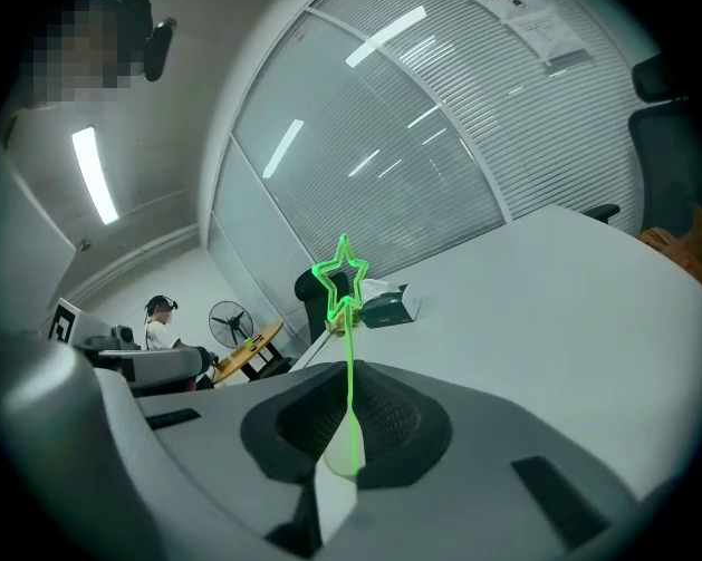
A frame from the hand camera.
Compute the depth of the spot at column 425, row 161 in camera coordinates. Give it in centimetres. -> 57.1 centimeters.
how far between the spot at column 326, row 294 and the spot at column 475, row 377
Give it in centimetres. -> 91.3 centimeters.
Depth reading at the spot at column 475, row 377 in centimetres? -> 19.5 centimeters.
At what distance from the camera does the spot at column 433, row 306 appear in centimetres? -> 41.7 centimeters.
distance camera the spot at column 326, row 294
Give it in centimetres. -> 104.2 centimeters.
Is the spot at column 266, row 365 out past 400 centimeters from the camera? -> No.
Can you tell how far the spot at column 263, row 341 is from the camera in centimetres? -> 131.4 centimeters.
